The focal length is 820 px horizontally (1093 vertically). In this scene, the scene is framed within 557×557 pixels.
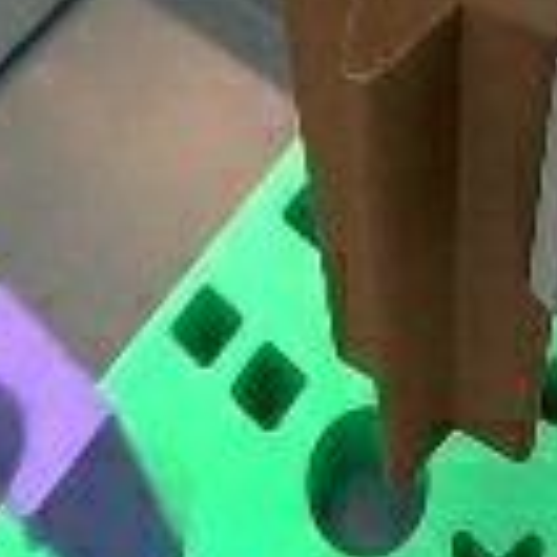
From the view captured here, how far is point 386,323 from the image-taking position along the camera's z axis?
0.142 m

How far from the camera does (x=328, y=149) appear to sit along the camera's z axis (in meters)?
0.147

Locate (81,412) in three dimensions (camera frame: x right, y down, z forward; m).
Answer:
(-0.060, 0.031, 0.267)

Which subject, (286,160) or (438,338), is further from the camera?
(286,160)

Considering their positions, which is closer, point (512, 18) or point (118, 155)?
point (512, 18)

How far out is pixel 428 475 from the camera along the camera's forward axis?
35.1cm

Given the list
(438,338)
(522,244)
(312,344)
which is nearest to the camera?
(522,244)

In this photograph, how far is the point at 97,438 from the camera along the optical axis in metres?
0.267

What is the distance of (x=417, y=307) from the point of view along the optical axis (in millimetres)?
146

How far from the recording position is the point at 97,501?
28.1cm

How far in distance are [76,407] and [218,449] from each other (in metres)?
0.109

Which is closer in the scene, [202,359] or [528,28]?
[528,28]

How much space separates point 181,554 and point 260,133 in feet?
0.725

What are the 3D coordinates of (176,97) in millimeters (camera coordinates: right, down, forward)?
(-61, -84, 525)

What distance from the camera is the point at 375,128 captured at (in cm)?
11.5

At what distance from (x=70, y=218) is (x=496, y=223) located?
15.48 inches

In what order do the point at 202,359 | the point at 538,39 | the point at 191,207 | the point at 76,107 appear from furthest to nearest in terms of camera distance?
the point at 76,107 → the point at 191,207 → the point at 202,359 → the point at 538,39

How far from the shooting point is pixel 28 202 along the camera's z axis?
503 millimetres

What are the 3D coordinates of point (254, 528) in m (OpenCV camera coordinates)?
(-0.009, 0.079, 0.350)

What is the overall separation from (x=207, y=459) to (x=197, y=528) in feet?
0.077

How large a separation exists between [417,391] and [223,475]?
21.2 centimetres

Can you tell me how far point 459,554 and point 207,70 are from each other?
28.9cm

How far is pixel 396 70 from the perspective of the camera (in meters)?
0.111
